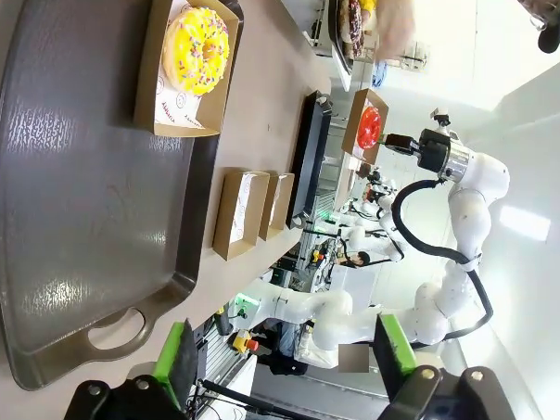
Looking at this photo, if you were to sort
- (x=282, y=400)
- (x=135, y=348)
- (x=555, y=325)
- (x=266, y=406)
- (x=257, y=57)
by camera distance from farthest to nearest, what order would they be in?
(x=282, y=400)
(x=555, y=325)
(x=266, y=406)
(x=257, y=57)
(x=135, y=348)

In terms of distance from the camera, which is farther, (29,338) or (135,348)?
(135,348)

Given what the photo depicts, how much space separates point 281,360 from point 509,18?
5293mm

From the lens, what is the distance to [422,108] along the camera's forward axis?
4.228 metres

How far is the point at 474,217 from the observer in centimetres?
59.3

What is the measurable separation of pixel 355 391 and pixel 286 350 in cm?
124.2

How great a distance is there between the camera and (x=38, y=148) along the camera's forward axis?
0.194m

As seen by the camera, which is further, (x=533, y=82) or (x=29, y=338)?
(x=533, y=82)

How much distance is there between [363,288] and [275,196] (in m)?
2.555

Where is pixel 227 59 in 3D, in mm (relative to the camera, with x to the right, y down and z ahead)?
(-60, -173, 358)

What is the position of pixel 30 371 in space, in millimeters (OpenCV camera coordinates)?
(-205, 131, 196)

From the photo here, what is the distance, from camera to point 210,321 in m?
0.952

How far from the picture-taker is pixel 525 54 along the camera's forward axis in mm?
3013

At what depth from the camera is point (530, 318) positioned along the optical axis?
6.642 feet

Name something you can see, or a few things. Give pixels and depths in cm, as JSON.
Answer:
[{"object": "brown tray", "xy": [80, 194], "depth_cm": 24.5}, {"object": "yellow donut", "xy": [197, 49], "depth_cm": 28.5}]

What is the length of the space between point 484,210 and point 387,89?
424.3cm

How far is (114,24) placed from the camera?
225mm

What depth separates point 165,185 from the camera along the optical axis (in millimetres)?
362
